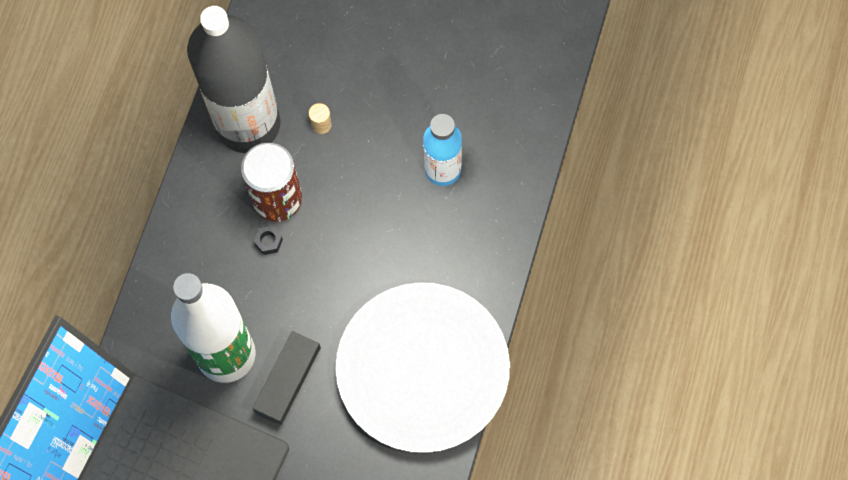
Q1. Find the distance between the bottle seen at (233, 80) and the camera. Report lengths in meters. Digits only.
A1. 1.81

Q2. Tell me the distance from the camera to the cylinder seen at (320, 118). Report lengths in meters. Digits only.
A2. 1.99

Q3. Please determine how far apart the nut seen at (264, 233) and the bottle seen at (233, 80) are. Report lengths in meters. Digits only.
A3. 0.25

Q4. How far off is the spot at (425, 394) from whoever took this picture, in meters? Digits only.
A4. 1.91

Q5. Tell me how far into the scene the nut seen at (264, 233) sits, measured from the camera. Report lengths in meters. Digits only.
A5. 1.98

Q6. depth check: the spot at (450, 223) beyond the spot at (131, 229)? Reply YES or NO.
A6. NO.

Q7. Compute the depth of the spot at (217, 428) in camera coordinates. Report lengths in meters. Digits only.
A7. 1.89

